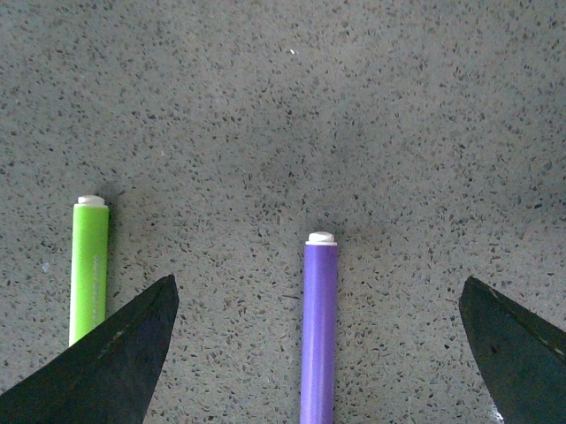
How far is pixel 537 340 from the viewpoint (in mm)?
73

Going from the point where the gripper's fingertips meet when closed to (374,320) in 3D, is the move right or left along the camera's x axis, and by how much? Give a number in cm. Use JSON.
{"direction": "right", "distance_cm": 3.5}

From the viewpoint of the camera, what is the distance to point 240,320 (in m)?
0.17

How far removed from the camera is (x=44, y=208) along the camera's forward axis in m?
0.18

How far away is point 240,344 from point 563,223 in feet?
0.54

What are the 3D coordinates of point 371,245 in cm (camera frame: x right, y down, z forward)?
(4.3, 1.4, 17.0)

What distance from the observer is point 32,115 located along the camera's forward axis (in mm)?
187

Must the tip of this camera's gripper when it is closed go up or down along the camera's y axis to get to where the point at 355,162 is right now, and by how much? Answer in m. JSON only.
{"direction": "up", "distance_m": 0.048}

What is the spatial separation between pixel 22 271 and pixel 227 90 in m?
0.14

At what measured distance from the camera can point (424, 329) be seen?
0.17m

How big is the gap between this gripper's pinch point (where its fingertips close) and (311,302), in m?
0.06

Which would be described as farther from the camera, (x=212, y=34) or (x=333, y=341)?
(x=212, y=34)

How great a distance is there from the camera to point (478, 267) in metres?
0.17

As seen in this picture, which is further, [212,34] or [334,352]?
[212,34]

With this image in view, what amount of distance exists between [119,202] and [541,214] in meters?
0.21

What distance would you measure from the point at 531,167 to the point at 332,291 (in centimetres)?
11.4

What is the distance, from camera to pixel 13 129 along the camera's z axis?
0.612ft

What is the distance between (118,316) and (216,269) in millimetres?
95

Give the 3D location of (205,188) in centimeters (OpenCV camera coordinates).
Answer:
(-3.9, -1.4, 17.7)

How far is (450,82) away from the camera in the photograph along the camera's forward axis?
175mm

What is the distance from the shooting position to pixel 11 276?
7.02 inches

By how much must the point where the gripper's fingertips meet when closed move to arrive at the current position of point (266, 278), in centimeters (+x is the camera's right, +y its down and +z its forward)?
(-1.7, 0.9, 7.0)

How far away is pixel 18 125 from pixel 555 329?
0.24m

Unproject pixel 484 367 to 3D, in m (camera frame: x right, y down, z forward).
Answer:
(0.051, 0.039, 0.089)
